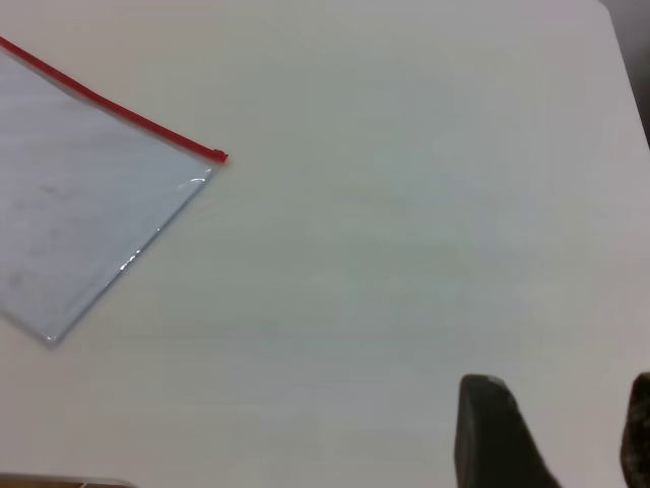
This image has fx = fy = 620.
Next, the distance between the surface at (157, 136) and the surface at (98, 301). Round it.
0.18 m.
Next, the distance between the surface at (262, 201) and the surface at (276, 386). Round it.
0.18 m.
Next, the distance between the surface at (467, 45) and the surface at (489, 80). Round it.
0.06 m.
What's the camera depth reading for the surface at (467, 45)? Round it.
0.67 m.
